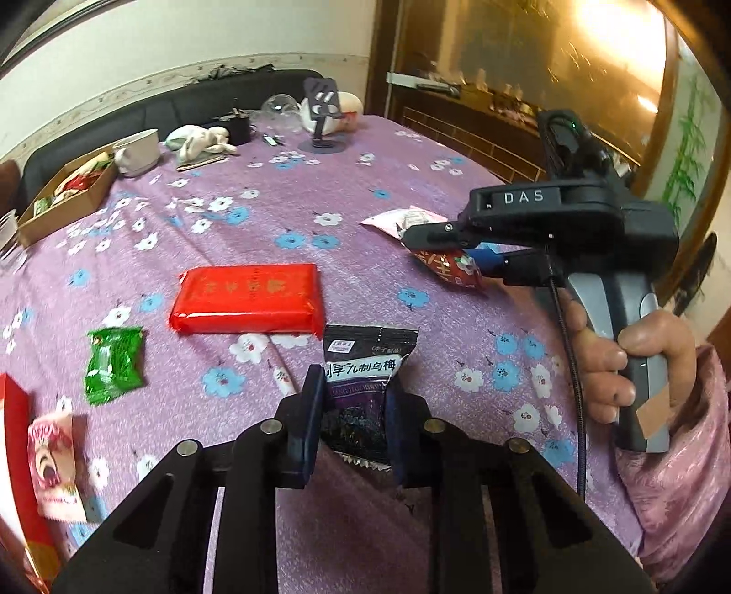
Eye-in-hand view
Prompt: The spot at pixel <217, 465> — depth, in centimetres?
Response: Looks like 6.6 cm.

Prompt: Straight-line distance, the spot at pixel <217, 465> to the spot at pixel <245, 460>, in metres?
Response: The distance is about 0.013 m.

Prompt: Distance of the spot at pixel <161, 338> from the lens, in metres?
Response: Approximately 0.156 m.

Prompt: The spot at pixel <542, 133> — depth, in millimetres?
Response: Roughly 139 mm.

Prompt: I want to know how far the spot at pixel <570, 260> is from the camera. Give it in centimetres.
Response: It's roughly 12.1 cm from the lens.

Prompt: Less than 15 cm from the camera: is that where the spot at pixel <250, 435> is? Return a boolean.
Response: true

